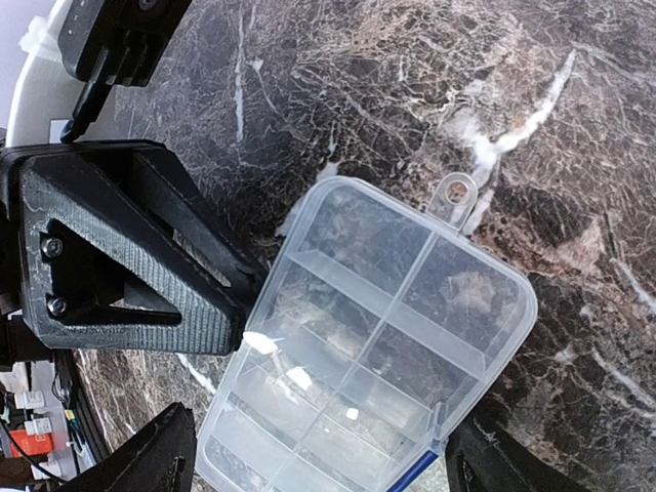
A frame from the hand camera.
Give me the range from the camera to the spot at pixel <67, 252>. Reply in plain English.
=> 3.6 inches, roughly.
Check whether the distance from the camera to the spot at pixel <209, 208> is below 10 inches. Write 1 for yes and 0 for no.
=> 1
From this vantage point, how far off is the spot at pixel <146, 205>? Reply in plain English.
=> 4.8 inches or so.
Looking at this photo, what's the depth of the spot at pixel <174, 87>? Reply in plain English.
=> 8.3 inches from the camera.
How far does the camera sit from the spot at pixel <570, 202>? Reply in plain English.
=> Its depth is about 3.2 inches.
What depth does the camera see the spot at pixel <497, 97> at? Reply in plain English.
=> Roughly 3.7 inches from the viewpoint.
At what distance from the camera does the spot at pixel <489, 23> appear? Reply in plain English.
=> Approximately 3.7 inches.
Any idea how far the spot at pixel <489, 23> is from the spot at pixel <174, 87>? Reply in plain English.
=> roughly 7.8 inches
